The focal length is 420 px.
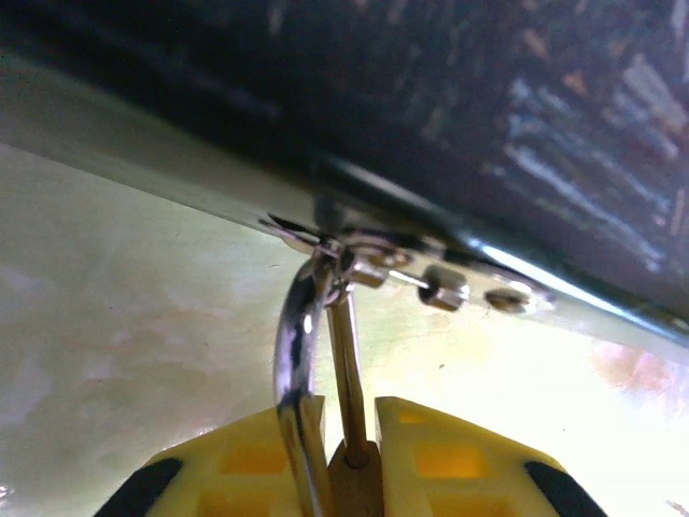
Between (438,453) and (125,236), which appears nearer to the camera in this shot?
(438,453)

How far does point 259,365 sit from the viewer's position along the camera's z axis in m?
0.112

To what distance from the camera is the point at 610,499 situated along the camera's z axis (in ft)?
0.682

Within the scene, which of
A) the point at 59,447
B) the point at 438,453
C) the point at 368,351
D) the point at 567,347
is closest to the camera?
the point at 438,453

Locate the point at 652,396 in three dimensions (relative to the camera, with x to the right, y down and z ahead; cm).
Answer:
(16.2, 7.3, 22.0)

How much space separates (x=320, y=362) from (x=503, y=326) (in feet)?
0.256

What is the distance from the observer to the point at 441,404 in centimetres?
14.6

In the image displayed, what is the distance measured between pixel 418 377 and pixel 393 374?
11 mm

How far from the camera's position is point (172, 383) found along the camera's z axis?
10.1 cm

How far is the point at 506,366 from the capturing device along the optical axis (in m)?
0.161

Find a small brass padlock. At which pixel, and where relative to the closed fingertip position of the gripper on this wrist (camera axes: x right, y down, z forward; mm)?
[353,487], offset (1, 11, -20)

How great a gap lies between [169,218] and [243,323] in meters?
0.032

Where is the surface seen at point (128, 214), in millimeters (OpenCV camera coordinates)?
(-48, -10, 93)

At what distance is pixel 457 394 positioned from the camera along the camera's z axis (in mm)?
149

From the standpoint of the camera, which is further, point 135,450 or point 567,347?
point 567,347

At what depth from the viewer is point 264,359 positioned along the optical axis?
0.112 metres

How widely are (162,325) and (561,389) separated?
0.163m

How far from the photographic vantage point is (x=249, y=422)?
0.076 meters
